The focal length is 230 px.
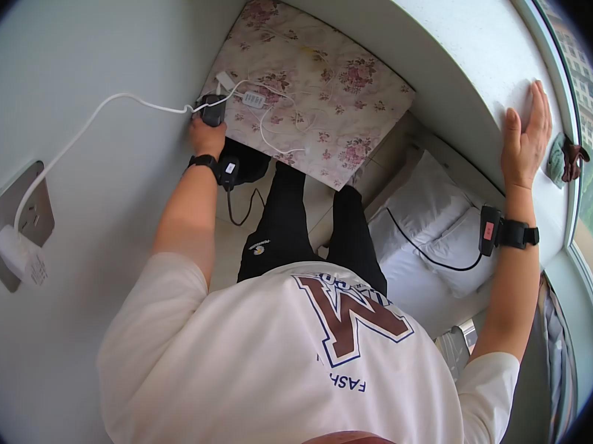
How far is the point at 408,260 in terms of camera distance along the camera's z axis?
88.3cm

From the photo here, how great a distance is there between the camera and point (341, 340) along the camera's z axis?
19.7cm

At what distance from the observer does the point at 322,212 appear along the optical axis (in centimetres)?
129.5

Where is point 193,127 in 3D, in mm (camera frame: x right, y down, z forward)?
(-239, -227, 463)

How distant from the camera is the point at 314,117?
54.3cm

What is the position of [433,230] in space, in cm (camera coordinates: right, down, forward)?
(53.3, 2.8, 76.8)

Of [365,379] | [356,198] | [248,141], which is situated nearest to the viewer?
[365,379]

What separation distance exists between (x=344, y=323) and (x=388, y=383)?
84mm

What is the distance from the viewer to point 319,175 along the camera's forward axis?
0.659 m

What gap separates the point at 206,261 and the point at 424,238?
2.669 feet

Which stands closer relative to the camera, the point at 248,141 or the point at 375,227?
the point at 248,141

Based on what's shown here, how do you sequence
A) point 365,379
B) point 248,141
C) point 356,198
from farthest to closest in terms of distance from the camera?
point 356,198 > point 248,141 > point 365,379

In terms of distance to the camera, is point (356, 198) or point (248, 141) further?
point (356, 198)

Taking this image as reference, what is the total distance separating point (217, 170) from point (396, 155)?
91.2cm

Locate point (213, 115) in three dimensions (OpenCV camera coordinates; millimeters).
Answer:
(-193, -255, 471)

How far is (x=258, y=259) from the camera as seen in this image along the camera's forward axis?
526 mm

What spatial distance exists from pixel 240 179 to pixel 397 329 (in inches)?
31.00

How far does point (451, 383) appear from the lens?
153 millimetres

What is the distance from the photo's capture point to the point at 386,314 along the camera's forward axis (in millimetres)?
240

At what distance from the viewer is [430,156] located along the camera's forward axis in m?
0.779

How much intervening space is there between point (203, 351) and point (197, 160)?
0.347 metres

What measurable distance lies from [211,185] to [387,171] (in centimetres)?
94.2
